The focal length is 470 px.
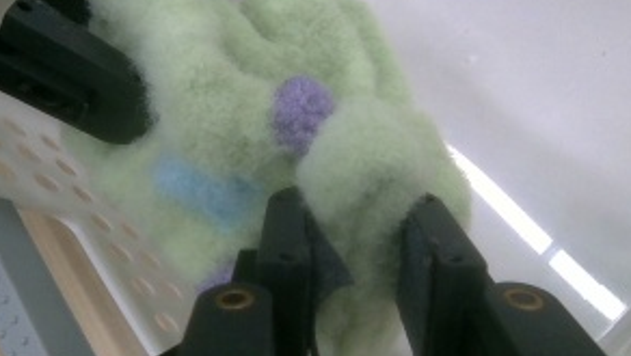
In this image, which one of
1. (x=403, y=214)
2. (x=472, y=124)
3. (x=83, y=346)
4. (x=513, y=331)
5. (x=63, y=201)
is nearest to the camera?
(x=513, y=331)

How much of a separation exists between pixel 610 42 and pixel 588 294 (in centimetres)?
9.4

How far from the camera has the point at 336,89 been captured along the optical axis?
11.2 centimetres

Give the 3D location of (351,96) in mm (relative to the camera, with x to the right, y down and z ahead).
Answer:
(8, -19, 112)

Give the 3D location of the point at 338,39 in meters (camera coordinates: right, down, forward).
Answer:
(0.006, -0.034, 0.117)

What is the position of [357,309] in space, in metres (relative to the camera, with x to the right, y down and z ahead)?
(0.009, 0.028, 0.099)

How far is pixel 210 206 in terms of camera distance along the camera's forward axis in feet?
0.333

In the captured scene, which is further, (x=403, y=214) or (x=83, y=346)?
(x=83, y=346)

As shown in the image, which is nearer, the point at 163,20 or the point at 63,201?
the point at 163,20

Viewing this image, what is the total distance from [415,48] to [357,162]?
126 mm

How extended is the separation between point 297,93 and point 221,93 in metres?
0.015

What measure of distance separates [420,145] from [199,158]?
1.77 inches

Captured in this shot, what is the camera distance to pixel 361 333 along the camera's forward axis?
102 millimetres

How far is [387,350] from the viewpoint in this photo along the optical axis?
10.6 cm

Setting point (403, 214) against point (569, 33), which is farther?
point (569, 33)

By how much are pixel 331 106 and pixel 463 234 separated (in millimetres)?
36

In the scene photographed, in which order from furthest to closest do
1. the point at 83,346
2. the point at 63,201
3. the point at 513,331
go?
the point at 63,201
the point at 83,346
the point at 513,331

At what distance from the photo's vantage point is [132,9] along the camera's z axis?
0.100m

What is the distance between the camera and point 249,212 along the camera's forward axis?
3.98 inches

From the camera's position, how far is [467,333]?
2.97 inches

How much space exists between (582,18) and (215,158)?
16.1cm

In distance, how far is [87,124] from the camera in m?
0.103

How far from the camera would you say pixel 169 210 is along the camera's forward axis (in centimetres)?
10.7
